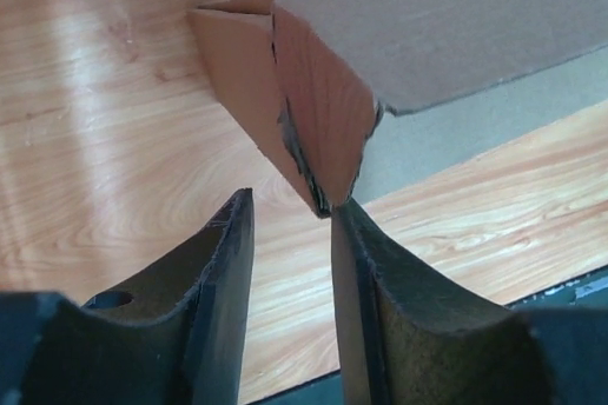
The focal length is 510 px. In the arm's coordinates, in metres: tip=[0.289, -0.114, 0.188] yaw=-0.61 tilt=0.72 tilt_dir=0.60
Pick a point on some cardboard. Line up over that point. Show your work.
Cardboard: at (442, 45)
Spot straight below the gripper: (207, 104)
Offset right in the image ≈ 0.027 m
Offset up in the image ≈ 0.046 m
Image right, in the arm's axes = (cos(yaw), sin(yaw)) = (cos(-0.61), sin(-0.61)) = (0.820, -0.573)
Image up, in the arm's axes = (-sin(yaw), cos(yaw)) = (0.573, 0.820)
Move = offset right × image right + offset up × image up = 0.027 × (0.820, -0.573) + 0.046 × (0.573, 0.820) = (0.048, 0.022) m
Target = tip + move = (0.289, -0.114) + (0.048, 0.022) = (0.337, -0.092) m
Distance to move = √(0.048² + 0.022²) = 0.053 m
Lined up to begin with (within 0.02 m)? 0.053 ≥ 0.02, so no
